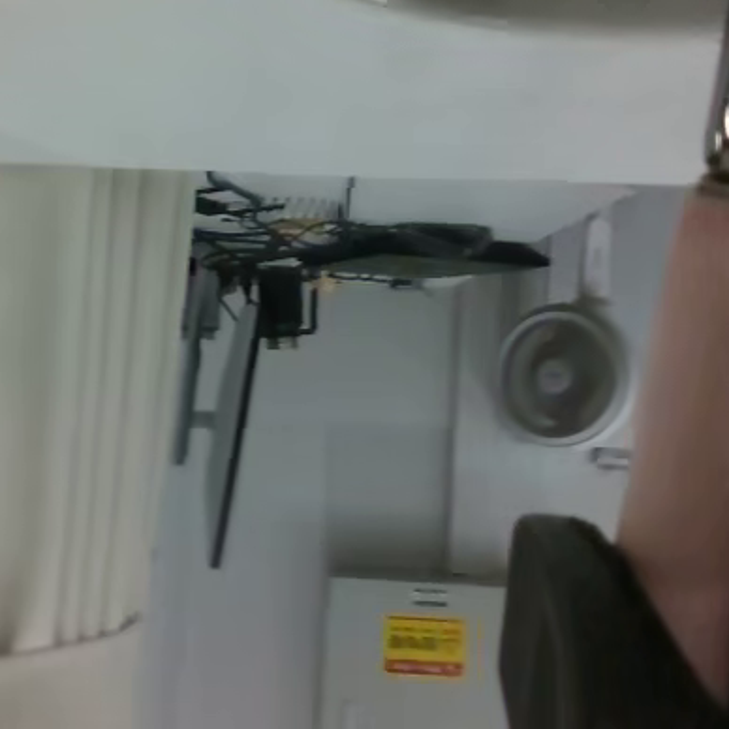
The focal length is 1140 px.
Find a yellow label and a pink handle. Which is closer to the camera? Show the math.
Yellow label: pixel (421, 645), depth ≈ 235.4 cm
Pink handle: pixel (684, 521), depth ≈ 11.5 cm
Comparison: 11.5 < 235.4
Closer: pink handle
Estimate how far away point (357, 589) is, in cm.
237.8
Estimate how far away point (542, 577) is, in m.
0.11
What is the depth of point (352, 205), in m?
1.43
